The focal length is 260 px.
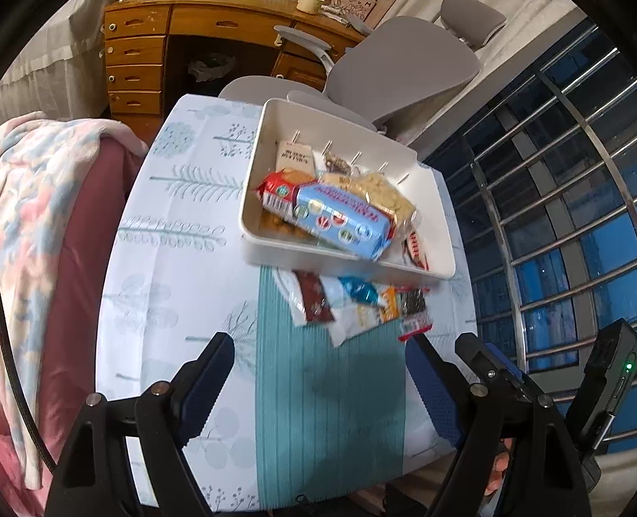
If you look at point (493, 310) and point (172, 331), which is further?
point (493, 310)

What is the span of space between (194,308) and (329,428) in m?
0.231

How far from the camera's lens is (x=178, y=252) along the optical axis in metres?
0.291

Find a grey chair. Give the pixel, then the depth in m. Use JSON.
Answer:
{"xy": [401, 78], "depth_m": 0.558}

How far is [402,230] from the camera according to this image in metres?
0.320

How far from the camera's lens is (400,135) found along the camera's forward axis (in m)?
0.674

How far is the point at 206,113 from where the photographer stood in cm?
38.5

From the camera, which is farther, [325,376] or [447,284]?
[447,284]

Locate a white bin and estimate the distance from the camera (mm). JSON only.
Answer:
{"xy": [347, 259], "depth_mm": 294}

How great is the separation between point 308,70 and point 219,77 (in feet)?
1.963

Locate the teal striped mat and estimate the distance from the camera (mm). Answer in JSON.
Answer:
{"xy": [326, 404], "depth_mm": 297}

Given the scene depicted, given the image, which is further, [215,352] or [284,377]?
[284,377]

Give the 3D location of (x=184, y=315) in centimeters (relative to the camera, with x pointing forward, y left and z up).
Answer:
(26.8, 15.8, -6.6)

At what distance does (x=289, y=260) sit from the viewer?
30.2cm

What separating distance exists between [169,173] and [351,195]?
264 mm

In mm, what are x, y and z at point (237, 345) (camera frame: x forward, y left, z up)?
(283, 97, -102)

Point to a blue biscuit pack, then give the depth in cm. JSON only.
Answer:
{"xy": [339, 220], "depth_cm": 27.1}

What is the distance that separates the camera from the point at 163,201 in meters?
0.303

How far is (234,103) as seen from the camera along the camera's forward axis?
0.418 m

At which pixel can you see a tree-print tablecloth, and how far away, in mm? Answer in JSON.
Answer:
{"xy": [172, 253], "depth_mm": 287}

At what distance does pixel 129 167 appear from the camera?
0.511m

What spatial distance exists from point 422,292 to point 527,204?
0.416 meters
